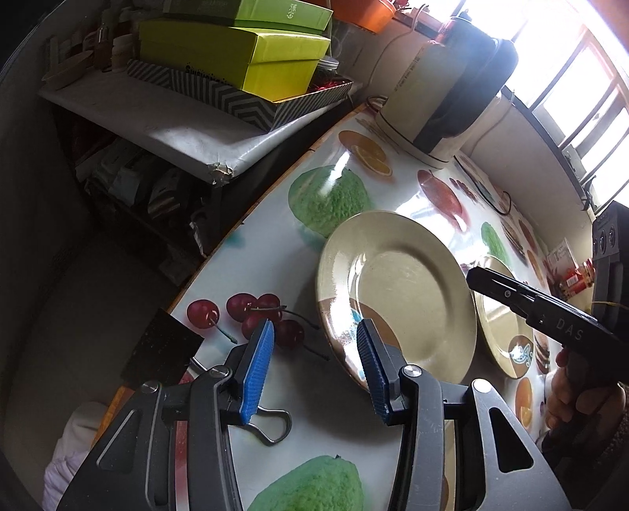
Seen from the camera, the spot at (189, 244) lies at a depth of 42.5 centimeters.
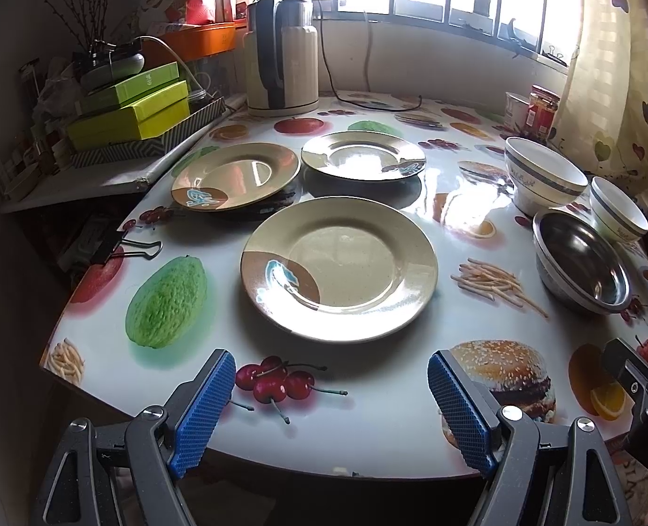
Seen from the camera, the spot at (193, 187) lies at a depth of 29.6 centimeters.
